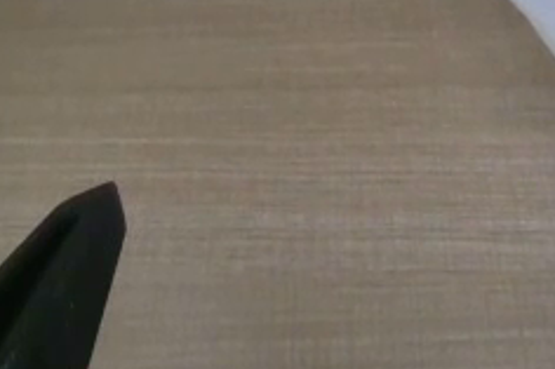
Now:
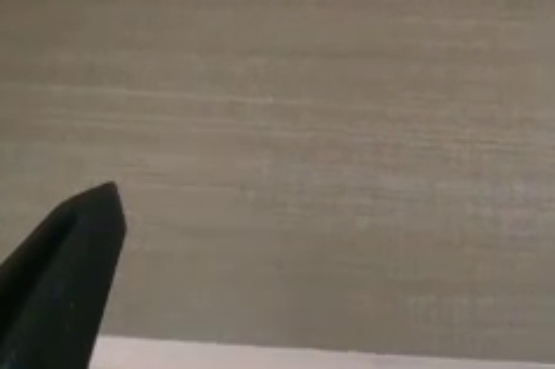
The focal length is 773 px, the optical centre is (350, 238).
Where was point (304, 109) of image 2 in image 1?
[179, 148]
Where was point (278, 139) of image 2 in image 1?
[151, 182]
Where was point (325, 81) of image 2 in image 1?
[202, 116]
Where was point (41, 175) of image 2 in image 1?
out of view
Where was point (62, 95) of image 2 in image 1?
out of view
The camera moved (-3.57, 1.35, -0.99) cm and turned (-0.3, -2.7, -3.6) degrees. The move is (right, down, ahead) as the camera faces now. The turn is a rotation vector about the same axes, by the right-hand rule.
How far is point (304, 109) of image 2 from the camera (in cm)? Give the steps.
Same point in image 1: (179, 148)
Lens distortion: small
Without the rotation = (179, 148) rotated by (0.3, 2.7, 3.6) degrees = (223, 135)
Parallax in x = 223 - 304 = -81 px
Pixels from centre = 223 - 350 = -127 px
Depth = (focal length · move right - pixels from centre · move ahead) / parallax = (773 · (-3.57) - (-127) · (-0.99)) / (-81) = (-2759.61 - 125.73) / (-81) = -2885.34 / (-81) = 35.6 cm
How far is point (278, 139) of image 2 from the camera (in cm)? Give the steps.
Same point in image 1: (151, 182)
Lens distortion: small
Without the rotation = (151, 182) rotated by (0.3, 2.7, 3.6) degrees = (193, 167)
Parallax in x = 193 - 278 = -85 px
Pixels from centre = 193 - 350 = -157 px
Depth = (focal length · move right - pixels from centre · move ahead) / parallax = (773 · (-3.57) - (-157) · (-0.99)) / (-85) = (-2759.61 - 155.43) / (-85) = -2915.04 / (-85) = 34.3 cm
